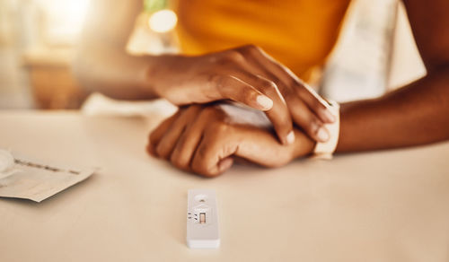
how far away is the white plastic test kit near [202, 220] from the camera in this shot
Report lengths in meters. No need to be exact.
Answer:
0.35 m
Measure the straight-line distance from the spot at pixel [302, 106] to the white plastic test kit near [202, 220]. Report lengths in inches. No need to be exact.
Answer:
5 in
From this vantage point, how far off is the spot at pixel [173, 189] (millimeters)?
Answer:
395 mm
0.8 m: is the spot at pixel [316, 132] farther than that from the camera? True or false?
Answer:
false
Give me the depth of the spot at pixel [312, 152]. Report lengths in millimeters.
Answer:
445 mm
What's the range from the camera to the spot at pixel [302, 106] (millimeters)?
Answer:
416 mm
